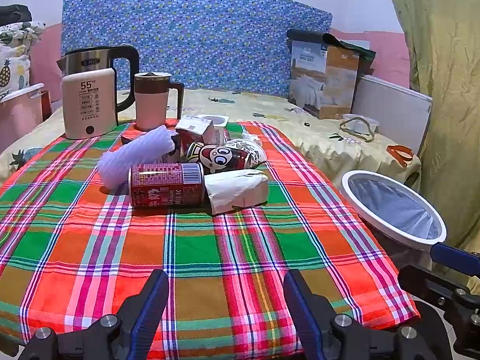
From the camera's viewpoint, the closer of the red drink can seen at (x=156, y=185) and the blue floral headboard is the red drink can.
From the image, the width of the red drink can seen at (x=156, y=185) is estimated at 48 mm.
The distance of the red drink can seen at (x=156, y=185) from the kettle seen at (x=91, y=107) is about 356 mm.
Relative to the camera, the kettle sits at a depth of 432 mm.
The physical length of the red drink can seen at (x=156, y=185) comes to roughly 83 mm.
